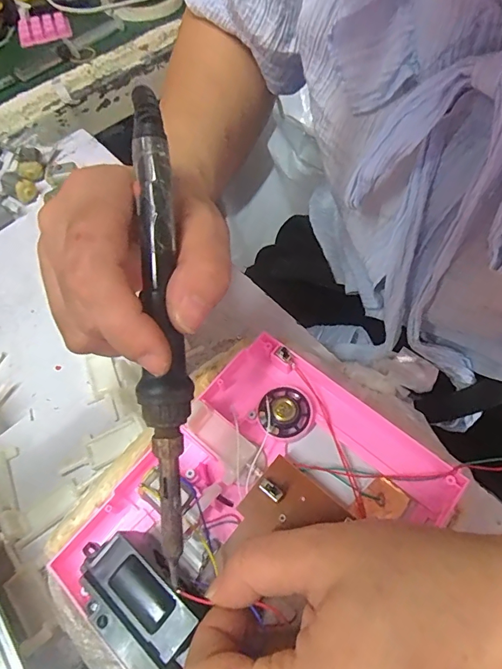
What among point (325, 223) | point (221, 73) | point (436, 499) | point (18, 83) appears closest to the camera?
point (436, 499)

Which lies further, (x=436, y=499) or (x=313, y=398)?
(x=313, y=398)

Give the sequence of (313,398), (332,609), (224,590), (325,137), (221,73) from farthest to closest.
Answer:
1. (221,73)
2. (325,137)
3. (313,398)
4. (224,590)
5. (332,609)

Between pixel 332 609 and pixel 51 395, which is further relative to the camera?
pixel 51 395

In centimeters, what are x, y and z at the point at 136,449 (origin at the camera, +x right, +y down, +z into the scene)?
(-6.1, 6.2, 23.1)

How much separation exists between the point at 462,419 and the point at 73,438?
0.28 meters

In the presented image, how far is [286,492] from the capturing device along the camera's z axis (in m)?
0.21

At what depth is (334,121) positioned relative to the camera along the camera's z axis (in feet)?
0.82

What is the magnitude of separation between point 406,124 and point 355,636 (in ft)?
0.64

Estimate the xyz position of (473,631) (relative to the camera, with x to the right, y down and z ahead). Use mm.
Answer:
(63, 84, 122)

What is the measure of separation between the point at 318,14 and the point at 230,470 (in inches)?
9.34

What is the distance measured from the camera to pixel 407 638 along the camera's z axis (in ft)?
0.40

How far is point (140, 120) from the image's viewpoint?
0.17 m

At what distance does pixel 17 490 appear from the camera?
0.26 metres

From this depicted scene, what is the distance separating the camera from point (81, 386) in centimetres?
29.2

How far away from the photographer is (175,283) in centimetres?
16.4

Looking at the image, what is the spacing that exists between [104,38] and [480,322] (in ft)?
1.66

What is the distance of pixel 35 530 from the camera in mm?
247

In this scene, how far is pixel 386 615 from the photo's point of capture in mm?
125

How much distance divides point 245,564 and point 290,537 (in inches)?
0.80

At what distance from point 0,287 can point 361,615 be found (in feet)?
1.09

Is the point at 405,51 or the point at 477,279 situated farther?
the point at 477,279

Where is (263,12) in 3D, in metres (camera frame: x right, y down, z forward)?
(0.008, -0.203, 0.270)
